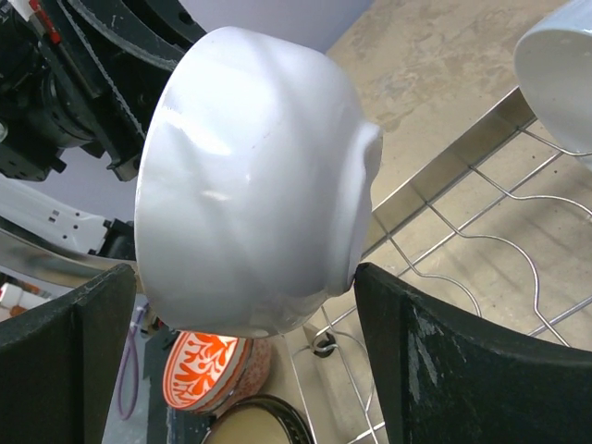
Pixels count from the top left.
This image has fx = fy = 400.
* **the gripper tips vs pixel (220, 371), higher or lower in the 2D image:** higher
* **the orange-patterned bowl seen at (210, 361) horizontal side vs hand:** left
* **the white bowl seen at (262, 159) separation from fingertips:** 60 millimeters
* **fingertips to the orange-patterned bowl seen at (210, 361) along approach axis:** 72 millimeters
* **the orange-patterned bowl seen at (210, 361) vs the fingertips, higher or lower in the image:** lower
